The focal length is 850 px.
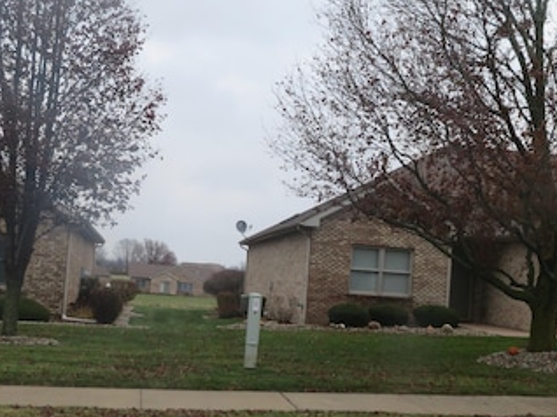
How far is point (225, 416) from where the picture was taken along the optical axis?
28.6ft

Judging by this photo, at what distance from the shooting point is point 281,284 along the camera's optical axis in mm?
27138

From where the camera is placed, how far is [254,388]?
35.1ft

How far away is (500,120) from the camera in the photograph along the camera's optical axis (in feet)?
44.5

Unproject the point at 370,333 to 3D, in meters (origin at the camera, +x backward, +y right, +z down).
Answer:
(-19.61, 2.16, 2.94)

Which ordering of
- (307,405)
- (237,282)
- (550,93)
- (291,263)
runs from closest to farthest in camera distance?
1. (307,405)
2. (550,93)
3. (291,263)
4. (237,282)

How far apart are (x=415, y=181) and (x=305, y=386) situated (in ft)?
18.6

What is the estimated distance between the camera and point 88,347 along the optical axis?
1399cm

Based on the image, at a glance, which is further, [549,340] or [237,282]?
[237,282]

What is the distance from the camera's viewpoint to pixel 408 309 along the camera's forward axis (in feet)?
77.2

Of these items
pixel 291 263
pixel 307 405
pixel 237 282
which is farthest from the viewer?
pixel 237 282

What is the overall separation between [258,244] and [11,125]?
18.1 m

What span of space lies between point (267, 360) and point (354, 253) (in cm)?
1102

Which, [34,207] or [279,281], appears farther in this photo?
[279,281]

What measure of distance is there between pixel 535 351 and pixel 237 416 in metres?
7.94

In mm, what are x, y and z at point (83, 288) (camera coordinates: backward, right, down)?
(-28463, -6431, 2660)

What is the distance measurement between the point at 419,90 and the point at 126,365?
6.34 m

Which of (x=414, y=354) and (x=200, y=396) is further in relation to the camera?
(x=414, y=354)

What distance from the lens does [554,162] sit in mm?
12736

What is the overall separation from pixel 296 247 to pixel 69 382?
1519 cm

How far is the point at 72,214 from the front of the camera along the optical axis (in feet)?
52.2

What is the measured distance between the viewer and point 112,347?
14016mm

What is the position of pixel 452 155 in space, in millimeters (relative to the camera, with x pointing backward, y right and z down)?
(-13551, 2817, -861)
